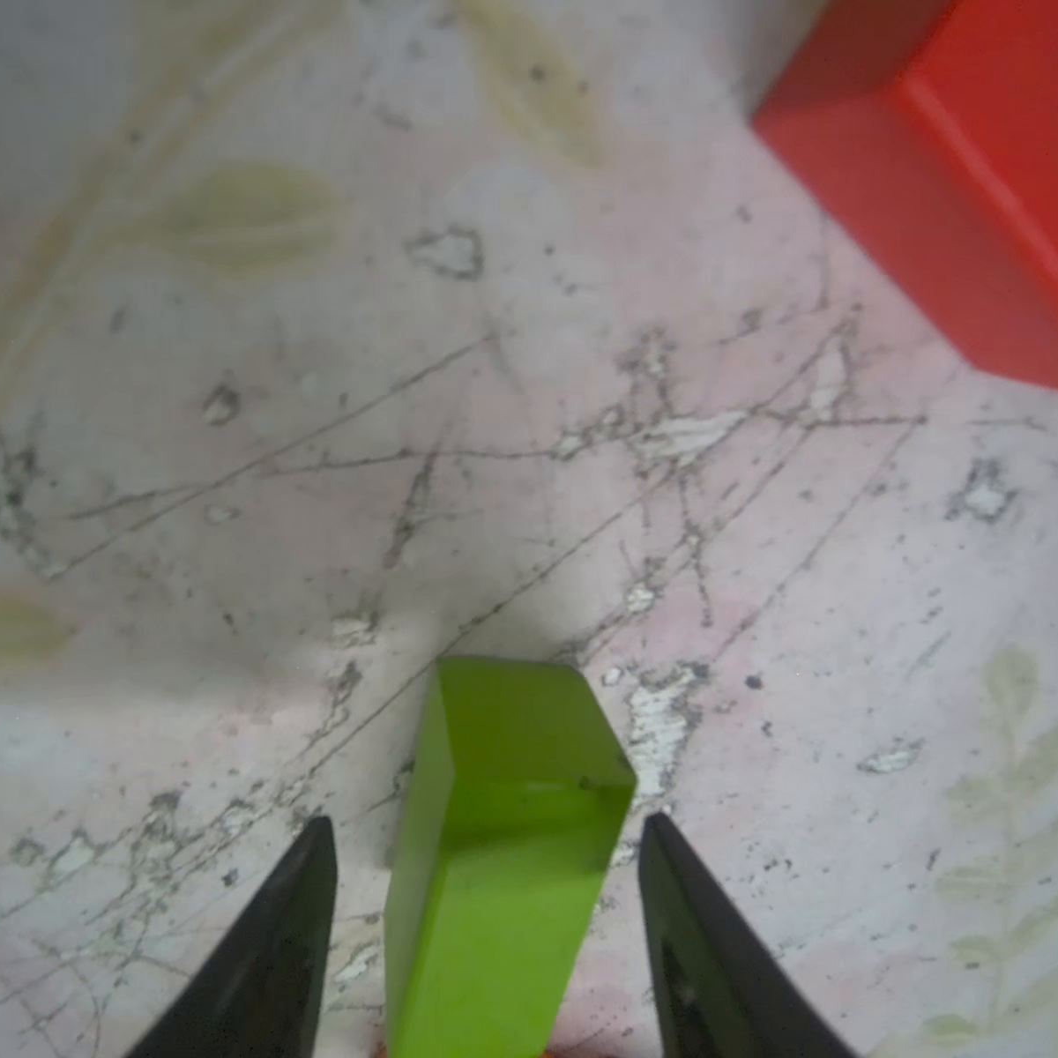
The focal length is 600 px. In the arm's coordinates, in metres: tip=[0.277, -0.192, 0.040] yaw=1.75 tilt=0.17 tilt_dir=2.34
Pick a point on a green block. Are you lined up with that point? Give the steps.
Green block: at (520, 791)
Where the gripper would land: (489, 852)
Gap right in the picture: about 0.003 m
Gap up in the picture: about 0.014 m
Picture right, in the arm's axes = (cos(yaw), sin(yaw)) = (cos(1.75), sin(1.75)) = (-0.178, 0.984)
Picture up, in the arm's axes = (-sin(yaw), cos(yaw)) = (-0.984, -0.178)
Move = gap right * picture right + gap up * picture up = 0.003 * (-0.178, 0.984) + 0.014 * (-0.984, -0.178) = (-0.014, 0.000) m
Target = tip + move = (0.277, -0.192) + (-0.014, 0.000) = (0.263, -0.192) m
Length of the move = sqrt((-0.014)^2 + 0.000^2) = 0.014 m
Lined up (within 0.02 m)? 0.014 < 0.02, so yes
